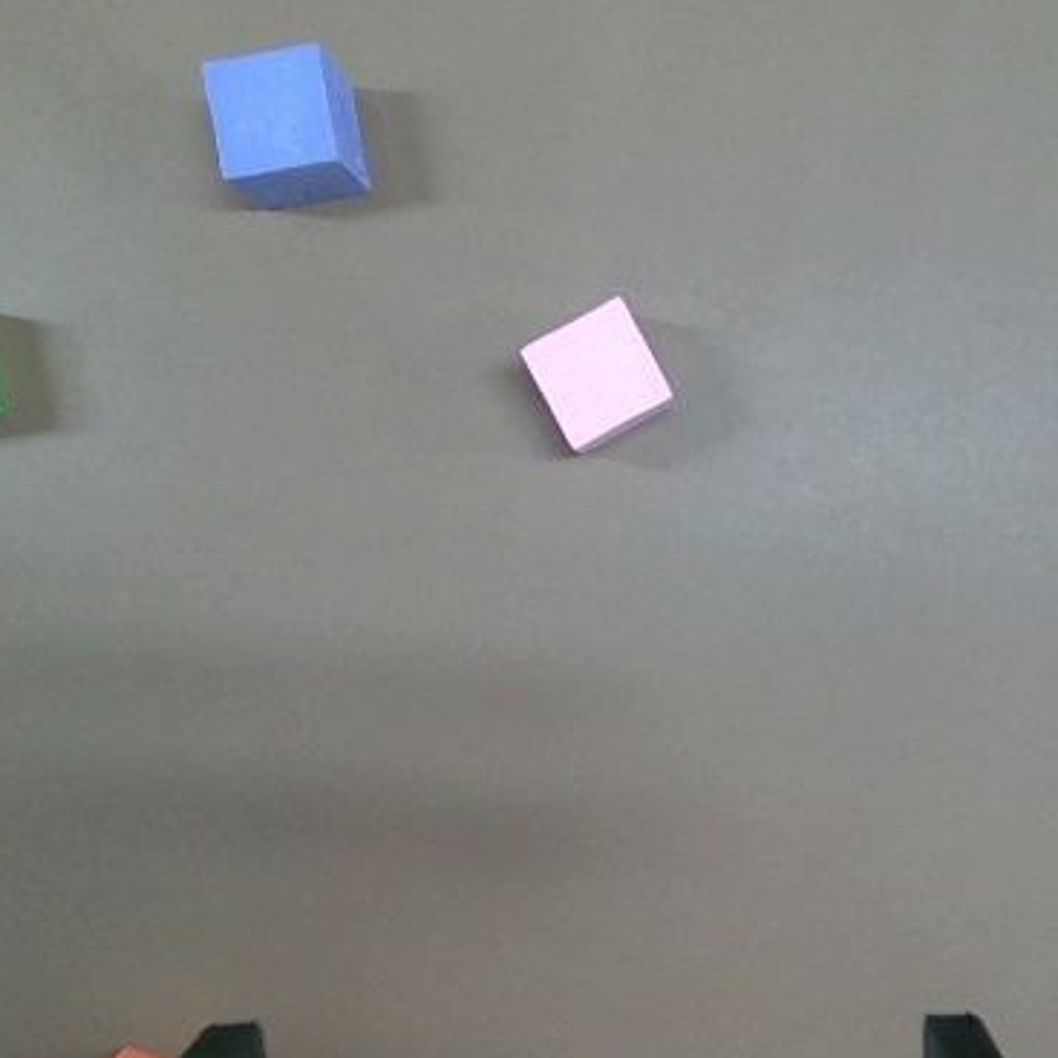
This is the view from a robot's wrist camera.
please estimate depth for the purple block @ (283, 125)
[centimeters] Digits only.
57.2

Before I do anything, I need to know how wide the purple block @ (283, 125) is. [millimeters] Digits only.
77

